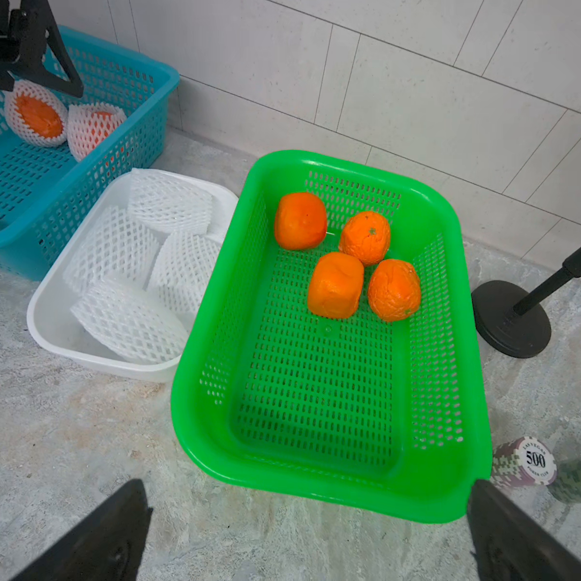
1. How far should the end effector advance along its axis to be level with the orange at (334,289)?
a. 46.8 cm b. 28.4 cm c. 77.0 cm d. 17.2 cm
b
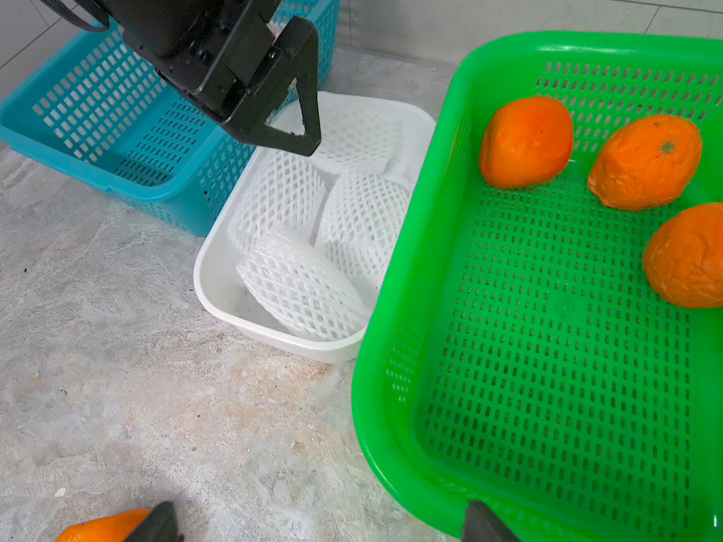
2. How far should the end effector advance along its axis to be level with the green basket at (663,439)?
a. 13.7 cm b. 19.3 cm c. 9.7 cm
a
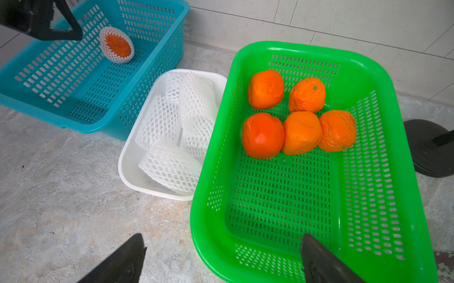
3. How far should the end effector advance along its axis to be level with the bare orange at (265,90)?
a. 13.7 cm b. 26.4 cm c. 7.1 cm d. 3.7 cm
b
